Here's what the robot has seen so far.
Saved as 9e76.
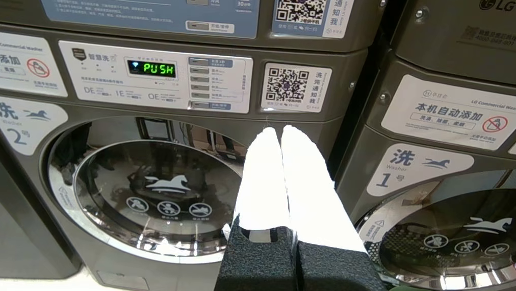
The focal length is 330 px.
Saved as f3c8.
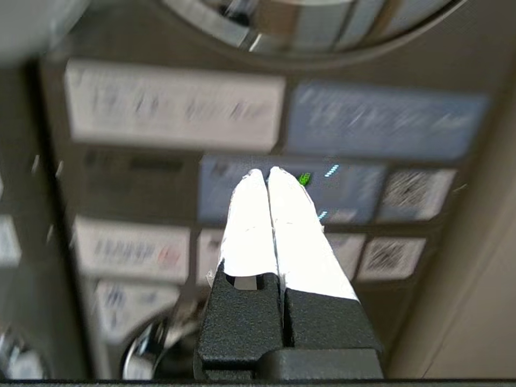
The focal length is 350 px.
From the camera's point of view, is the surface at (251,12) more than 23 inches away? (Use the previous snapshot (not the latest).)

No

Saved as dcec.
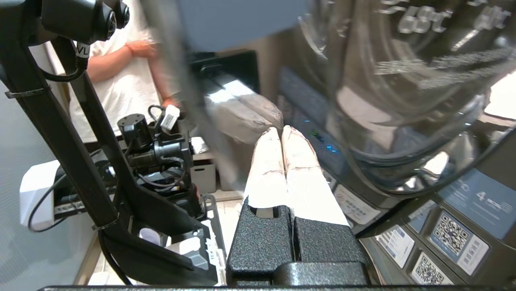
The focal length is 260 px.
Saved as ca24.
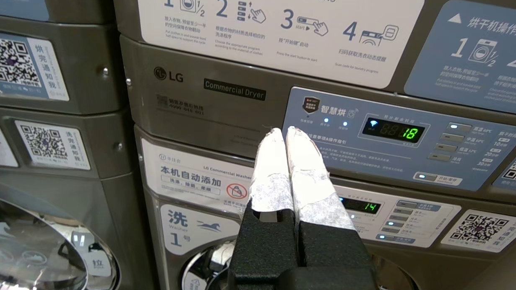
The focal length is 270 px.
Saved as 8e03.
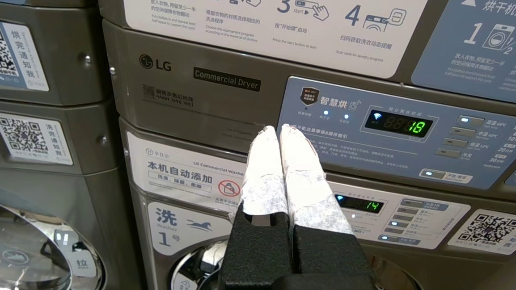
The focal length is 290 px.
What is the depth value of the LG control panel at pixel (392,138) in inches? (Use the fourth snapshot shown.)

13.1

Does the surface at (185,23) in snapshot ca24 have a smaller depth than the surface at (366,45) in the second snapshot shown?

Yes

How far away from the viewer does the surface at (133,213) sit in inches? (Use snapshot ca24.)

22.5

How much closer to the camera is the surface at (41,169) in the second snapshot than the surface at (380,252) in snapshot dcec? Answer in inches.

8.6

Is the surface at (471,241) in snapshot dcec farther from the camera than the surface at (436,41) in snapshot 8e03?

Yes

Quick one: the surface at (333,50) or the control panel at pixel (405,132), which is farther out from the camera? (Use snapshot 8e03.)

control panel at pixel (405,132)

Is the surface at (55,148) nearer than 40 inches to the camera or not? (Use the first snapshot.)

Yes

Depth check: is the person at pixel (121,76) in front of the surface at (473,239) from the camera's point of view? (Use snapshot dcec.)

No

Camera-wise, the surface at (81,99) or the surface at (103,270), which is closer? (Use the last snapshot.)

surface at (81,99)

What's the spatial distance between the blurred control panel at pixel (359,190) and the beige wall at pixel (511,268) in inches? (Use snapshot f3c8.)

13.6

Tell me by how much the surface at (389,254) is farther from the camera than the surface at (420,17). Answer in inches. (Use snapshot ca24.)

8.3

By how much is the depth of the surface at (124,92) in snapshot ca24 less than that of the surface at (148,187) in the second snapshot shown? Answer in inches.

3.6

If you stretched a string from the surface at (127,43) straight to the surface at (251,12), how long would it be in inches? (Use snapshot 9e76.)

7.0

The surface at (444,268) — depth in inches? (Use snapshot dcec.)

22.0

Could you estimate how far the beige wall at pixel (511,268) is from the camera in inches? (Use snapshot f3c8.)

25.7

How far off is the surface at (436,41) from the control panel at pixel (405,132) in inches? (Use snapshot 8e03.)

4.0

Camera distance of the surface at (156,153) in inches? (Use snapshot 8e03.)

16.0

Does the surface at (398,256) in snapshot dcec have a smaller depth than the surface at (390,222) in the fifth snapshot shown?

No

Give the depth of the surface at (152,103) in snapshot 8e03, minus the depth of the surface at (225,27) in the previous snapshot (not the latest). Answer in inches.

2.7

